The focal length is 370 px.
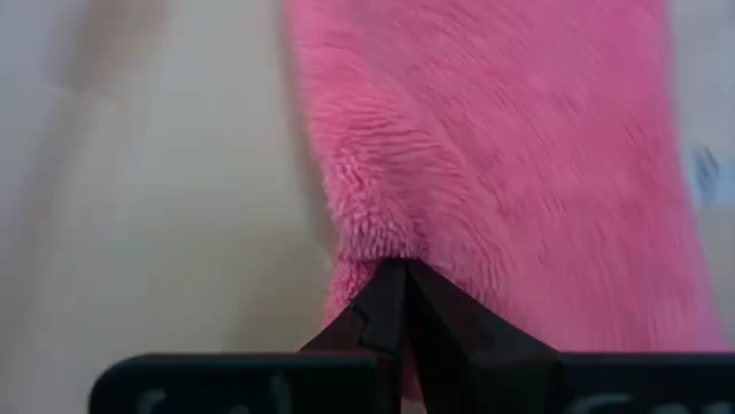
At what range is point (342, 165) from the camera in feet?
0.341

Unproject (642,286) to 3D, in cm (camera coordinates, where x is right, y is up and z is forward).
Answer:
(9.1, -2.5, 12.3)

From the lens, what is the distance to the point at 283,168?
102 millimetres

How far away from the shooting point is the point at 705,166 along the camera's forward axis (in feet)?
0.460

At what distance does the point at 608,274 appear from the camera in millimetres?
121

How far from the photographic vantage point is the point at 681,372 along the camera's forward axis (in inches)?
1.37

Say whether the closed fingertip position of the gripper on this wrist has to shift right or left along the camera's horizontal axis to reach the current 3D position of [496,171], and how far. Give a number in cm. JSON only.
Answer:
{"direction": "right", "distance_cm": 2.9}

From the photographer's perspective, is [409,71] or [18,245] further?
[409,71]

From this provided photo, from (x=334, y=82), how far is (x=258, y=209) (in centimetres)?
4.3

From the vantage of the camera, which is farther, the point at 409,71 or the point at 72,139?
the point at 409,71

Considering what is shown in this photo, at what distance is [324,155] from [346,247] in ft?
0.086

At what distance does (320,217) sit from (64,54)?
0.076m

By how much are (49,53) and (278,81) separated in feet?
0.181

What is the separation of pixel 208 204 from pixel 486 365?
0.077 meters

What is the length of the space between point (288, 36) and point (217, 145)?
0.038 meters

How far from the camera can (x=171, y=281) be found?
0.091 m

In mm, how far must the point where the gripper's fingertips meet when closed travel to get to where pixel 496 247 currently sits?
29

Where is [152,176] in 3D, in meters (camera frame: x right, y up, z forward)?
(-0.055, 0.009, 0.093)

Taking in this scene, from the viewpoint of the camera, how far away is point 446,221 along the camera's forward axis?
0.358ft

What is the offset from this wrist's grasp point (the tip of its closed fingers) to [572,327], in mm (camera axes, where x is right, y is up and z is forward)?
(53, -17, 6)

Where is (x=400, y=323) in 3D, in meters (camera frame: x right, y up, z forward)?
(0.006, -0.021, 0.070)

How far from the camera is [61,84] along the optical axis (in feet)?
0.298

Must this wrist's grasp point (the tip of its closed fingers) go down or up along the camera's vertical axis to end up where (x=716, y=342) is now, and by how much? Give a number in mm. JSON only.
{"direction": "down", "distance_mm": 26}

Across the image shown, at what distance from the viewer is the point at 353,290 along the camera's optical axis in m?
0.099

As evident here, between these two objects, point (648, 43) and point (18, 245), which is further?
point (648, 43)
